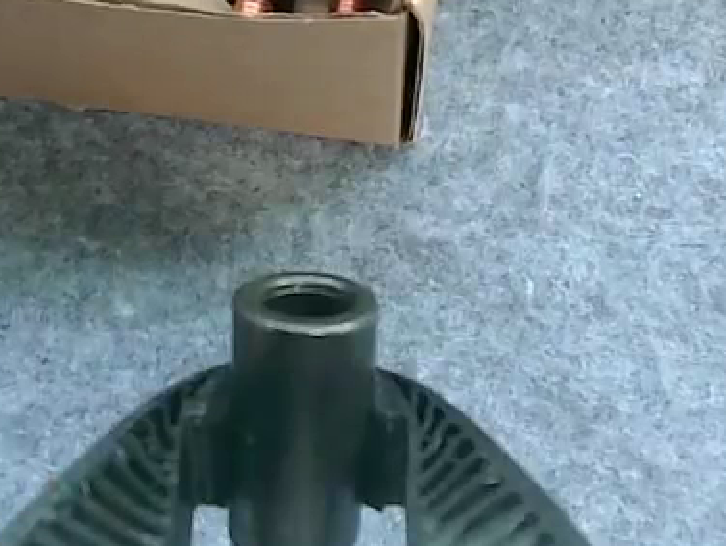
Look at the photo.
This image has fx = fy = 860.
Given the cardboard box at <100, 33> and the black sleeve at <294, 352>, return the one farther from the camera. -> The cardboard box.
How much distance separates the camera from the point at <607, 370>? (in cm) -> 19.5 centimeters.
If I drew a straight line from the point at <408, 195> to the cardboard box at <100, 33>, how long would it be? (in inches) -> 3.1 inches.
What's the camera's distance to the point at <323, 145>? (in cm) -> 21.2 centimeters.
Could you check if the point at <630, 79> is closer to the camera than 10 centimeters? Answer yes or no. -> No.
